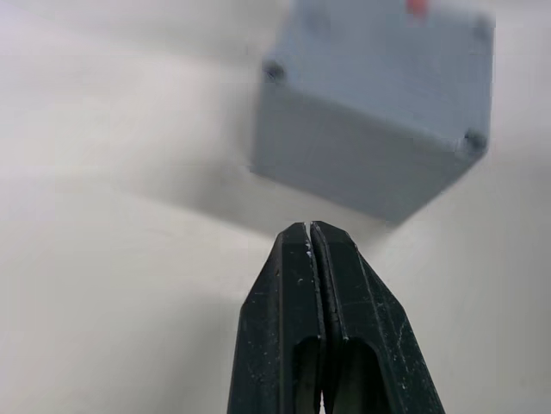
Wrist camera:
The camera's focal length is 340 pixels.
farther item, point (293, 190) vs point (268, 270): Point (293, 190).
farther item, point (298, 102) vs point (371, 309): Point (298, 102).
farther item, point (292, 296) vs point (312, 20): Point (312, 20).
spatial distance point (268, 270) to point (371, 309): 22 mm.
